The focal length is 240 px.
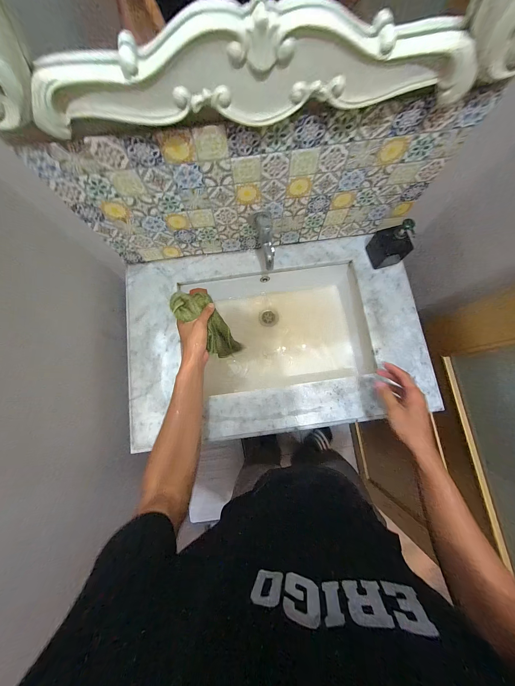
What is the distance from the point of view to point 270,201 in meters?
0.48

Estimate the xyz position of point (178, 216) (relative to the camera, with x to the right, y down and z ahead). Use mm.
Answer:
(-160, -255, 490)

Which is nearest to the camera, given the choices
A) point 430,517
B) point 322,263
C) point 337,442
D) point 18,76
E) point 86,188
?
point 18,76

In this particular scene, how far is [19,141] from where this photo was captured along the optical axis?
12.67 inches

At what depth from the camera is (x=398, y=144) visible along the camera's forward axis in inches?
15.61

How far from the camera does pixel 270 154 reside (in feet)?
1.25

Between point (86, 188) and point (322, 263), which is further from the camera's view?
point (322, 263)

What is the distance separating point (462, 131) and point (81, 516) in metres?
0.92

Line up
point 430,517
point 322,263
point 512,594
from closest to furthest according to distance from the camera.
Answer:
point 512,594 → point 430,517 → point 322,263

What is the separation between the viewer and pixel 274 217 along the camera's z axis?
51.9 centimetres

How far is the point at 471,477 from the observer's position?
57.2 centimetres

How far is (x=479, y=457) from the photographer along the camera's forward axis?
0.56m

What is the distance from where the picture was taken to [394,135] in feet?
1.25

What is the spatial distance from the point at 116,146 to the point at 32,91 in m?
0.09

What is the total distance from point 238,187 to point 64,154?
25.6cm

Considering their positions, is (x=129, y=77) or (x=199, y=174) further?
(x=199, y=174)

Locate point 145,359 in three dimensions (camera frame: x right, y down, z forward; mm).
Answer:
(-266, 40, 576)

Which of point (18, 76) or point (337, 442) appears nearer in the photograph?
point (18, 76)

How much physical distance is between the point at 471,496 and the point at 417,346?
374mm

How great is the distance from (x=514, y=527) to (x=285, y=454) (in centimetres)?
88.9

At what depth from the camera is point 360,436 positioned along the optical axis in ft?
4.04

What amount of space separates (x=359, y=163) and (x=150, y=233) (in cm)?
42.8

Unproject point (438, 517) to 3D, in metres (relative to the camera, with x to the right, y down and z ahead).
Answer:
(0.260, 0.252, 0.350)
